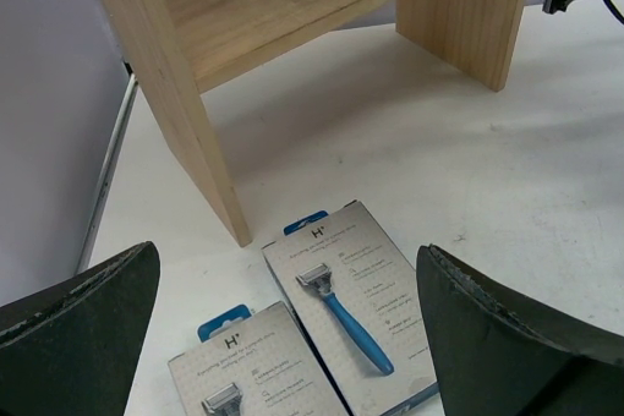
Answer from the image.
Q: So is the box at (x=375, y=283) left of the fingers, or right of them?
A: Easy: right.
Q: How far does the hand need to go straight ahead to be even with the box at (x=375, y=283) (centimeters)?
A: 13.2cm along the approach axis.
